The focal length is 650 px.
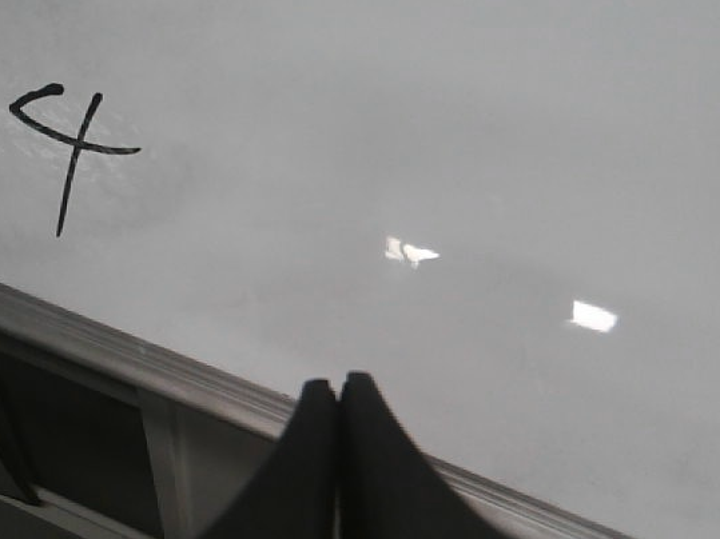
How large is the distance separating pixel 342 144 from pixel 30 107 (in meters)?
0.143

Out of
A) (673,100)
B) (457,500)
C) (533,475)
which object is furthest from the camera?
(533,475)

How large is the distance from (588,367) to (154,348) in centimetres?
18.1

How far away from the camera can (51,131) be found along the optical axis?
11.22 inches

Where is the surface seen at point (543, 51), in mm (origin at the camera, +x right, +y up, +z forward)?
(69, 82, 247)

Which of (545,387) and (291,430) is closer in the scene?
(291,430)

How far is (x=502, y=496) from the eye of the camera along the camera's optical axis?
0.881 feet

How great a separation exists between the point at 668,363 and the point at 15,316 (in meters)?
0.274

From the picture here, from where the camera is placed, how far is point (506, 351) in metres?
0.262

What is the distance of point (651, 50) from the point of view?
0.240 metres

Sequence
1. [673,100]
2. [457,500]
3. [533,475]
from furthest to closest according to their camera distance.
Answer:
1. [533,475]
2. [673,100]
3. [457,500]

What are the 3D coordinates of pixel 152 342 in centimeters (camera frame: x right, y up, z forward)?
(-9.1, -3.2, 28.7)

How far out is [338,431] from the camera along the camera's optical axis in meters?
0.095

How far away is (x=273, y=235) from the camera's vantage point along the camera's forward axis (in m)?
0.273

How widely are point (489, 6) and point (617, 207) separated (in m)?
0.090

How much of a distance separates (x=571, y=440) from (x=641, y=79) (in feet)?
0.457

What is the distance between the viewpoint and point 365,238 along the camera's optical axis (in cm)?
26.6

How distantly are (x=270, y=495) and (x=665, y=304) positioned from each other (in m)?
0.212

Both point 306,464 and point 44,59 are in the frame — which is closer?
point 306,464

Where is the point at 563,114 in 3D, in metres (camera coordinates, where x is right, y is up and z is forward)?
(0.076, 0.059, 0.248)

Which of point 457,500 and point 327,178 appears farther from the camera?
point 327,178

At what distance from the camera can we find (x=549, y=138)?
0.250 metres

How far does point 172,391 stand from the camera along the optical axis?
0.925 feet
